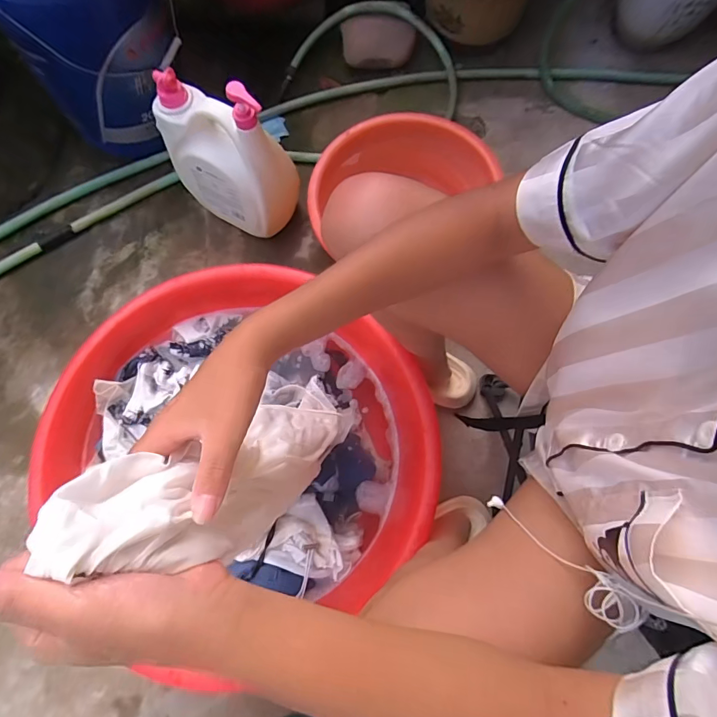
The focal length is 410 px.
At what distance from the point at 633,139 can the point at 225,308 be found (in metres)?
0.619

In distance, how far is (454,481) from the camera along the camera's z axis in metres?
0.738

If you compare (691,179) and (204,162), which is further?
(204,162)

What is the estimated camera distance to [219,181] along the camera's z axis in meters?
0.762

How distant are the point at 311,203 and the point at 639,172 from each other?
0.645 m

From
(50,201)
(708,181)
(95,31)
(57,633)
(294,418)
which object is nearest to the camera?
(57,633)

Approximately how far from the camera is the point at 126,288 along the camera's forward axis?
0.861 m

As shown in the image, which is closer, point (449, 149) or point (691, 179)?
point (691, 179)

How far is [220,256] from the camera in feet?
2.911

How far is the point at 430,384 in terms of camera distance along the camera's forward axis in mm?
725

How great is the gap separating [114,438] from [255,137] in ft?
1.737

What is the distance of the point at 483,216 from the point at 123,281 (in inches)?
31.66

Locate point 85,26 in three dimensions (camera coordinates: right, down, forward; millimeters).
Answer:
(-446, -542, 675)

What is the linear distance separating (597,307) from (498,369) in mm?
199

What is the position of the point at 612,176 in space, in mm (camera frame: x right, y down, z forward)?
(155, -111, 251)

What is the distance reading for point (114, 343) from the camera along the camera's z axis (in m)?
0.659

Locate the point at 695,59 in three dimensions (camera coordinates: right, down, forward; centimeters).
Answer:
(75.5, -66.9, 92.3)

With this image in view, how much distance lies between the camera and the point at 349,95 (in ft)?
3.078

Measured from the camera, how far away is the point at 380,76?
0.942 meters

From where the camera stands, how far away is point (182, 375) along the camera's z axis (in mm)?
686

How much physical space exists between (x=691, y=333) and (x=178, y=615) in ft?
1.063

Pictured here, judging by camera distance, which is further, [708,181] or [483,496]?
[483,496]

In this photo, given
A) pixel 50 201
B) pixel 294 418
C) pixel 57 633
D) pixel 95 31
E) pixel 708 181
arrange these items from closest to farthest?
1. pixel 57 633
2. pixel 708 181
3. pixel 294 418
4. pixel 95 31
5. pixel 50 201
